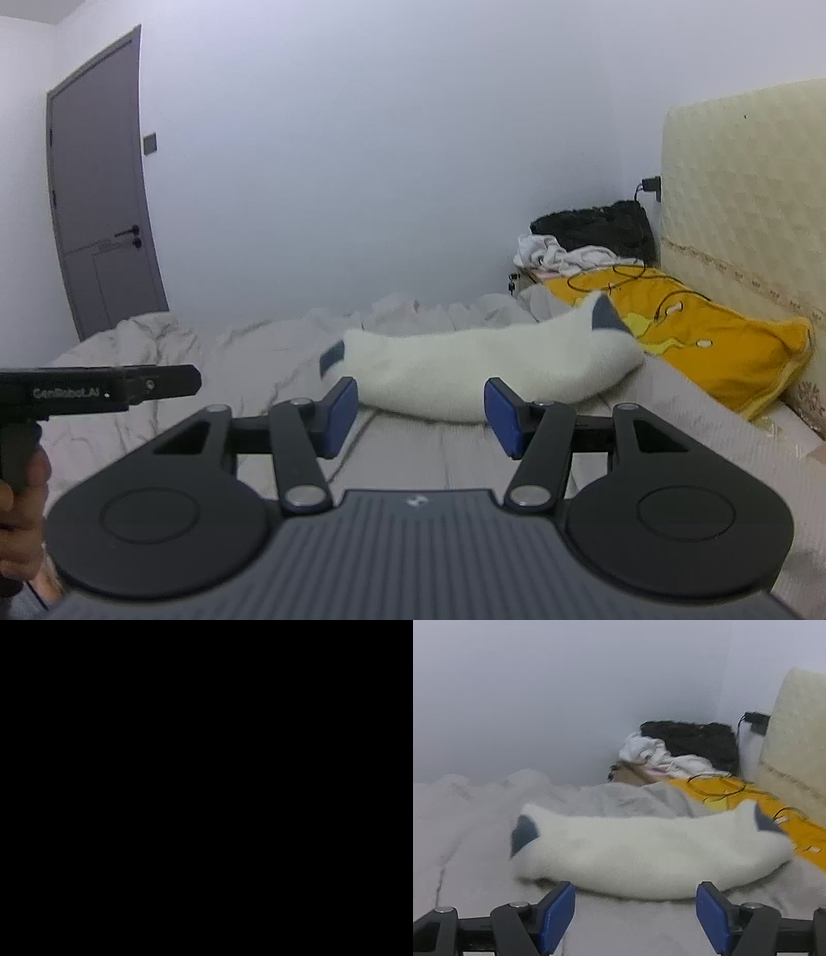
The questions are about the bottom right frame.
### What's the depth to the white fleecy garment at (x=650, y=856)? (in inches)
23.5 inches

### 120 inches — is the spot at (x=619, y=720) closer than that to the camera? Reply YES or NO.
YES

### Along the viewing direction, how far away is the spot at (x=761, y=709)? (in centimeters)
137.8 centimeters

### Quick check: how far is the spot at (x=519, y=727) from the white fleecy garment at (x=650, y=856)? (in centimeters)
96.4 centimeters

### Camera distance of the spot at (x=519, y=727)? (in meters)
1.356 meters

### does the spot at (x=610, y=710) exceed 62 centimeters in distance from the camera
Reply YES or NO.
YES

